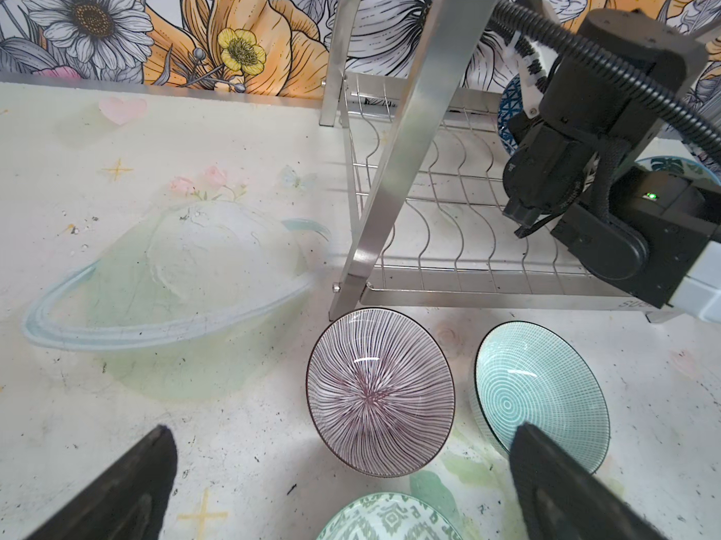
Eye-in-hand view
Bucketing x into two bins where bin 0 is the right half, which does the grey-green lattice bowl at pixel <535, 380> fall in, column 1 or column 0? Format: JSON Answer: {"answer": "column 0"}
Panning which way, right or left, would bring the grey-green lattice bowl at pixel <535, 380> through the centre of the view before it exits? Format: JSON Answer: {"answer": "right"}
